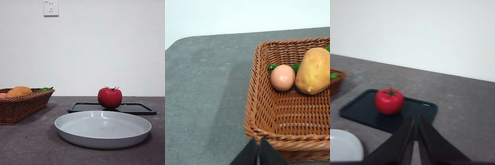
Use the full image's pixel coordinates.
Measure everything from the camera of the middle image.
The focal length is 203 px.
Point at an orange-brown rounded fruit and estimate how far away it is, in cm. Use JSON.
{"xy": [315, 70], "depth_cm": 30.8}
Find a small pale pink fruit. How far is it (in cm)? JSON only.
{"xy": [283, 78], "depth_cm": 33.5}
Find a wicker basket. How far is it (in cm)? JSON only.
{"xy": [264, 121], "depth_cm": 26.2}
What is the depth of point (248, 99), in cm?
26.0
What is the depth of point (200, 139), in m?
0.292
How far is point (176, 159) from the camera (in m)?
0.264
